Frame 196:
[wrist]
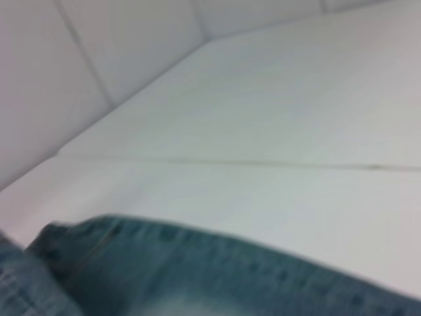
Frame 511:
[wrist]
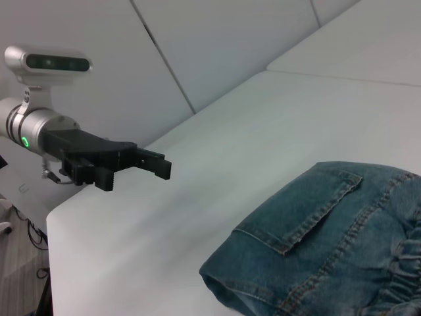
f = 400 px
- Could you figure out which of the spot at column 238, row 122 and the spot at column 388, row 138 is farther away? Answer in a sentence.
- The spot at column 238, row 122 is more distant.
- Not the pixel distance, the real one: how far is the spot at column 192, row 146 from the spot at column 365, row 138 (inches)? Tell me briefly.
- Roughly 14.2 in.
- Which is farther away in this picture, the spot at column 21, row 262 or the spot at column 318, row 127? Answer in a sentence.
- I think the spot at column 21, row 262.
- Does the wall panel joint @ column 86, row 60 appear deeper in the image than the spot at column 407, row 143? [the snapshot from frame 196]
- Yes.
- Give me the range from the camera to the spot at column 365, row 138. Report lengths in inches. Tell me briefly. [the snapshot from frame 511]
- Maybe 21.0 in.
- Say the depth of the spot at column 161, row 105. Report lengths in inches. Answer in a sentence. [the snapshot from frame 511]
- It's roughly 35.3 in from the lens.
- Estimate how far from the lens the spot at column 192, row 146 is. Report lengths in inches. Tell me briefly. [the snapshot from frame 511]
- Approximately 31.3 in.
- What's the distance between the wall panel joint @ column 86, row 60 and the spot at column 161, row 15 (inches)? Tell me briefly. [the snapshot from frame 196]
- Straight line: 10.1 in.
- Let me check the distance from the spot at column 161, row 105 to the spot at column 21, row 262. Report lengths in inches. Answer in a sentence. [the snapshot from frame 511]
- It comes to 79.3 in.
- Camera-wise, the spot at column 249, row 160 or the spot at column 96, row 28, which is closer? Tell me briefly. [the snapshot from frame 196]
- the spot at column 249, row 160
